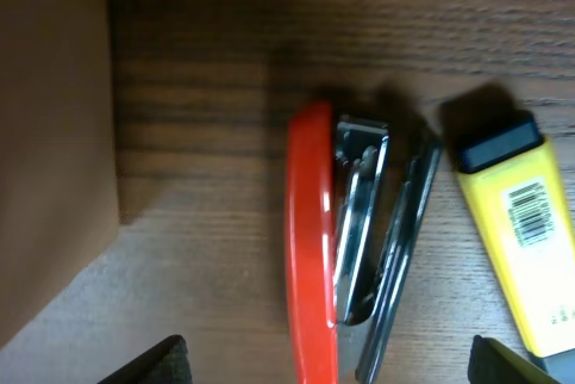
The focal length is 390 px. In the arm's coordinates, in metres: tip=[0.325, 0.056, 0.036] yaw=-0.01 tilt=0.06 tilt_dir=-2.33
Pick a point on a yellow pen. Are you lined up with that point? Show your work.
Yellow pen: at (508, 174)
Spot straight below the gripper: (335, 295)
Error right in the picture ~ 0.047 m
Error up in the picture ~ 0.035 m
Picture right, in the arm's axes = (cos(yaw), sin(yaw)) = (cos(-0.01), sin(-0.01)) = (1.000, -0.010)
Picture up, in the arm's axes = (-sin(yaw), cos(yaw)) = (0.010, 1.000)
Move = error right * picture right + error up * picture up = 0.047 * (1.000, -0.010) + 0.035 * (0.010, 1.000) = (0.047, 0.035) m
Target = tip + move = (0.325, 0.056) + (0.047, 0.035) = (0.372, 0.091) m
Distance to move = sqrt(0.047**2 + 0.035**2) = 0.059 m
Lined up (within 0.02 m)? 0.059 >= 0.02, so no
